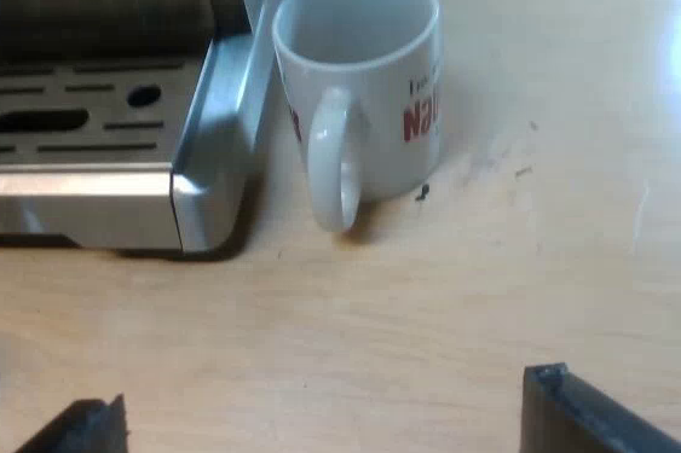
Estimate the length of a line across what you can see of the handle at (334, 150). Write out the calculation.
Real size ≈ 6.9 cm
Endpoints: (330, 231), (338, 88)
Apparent size = √((338 - 330)² + (231 - 88)²) = 143 px
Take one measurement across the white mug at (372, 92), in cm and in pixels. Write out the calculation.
Real size ≈ 7.5 cm
Endpoints: (291, 112), (438, 77)
Apparent size = √((438 - 291)² + (112 - 77)²) = 151 px
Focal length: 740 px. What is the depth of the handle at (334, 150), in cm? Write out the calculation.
Depth = focal length · real size / apparent size = 740 · 6.9 / 143 = 35.7 cm
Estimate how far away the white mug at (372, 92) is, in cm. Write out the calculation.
Depth = focal length · real size / apparent size = 740 · 7.5 / 151 = 36.8 cm
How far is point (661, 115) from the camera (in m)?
0.42
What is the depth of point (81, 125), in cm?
41.1
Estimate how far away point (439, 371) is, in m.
0.34
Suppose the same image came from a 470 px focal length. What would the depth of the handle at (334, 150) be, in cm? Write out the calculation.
Depth = focal length · real size / apparent size = 470 · 6.9 / 143 = 22.7 cm
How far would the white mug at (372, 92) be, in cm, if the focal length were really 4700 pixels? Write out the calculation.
Depth = focal length · real size / apparent size = 4700 · 7.5 / 151 = 233.4 cm
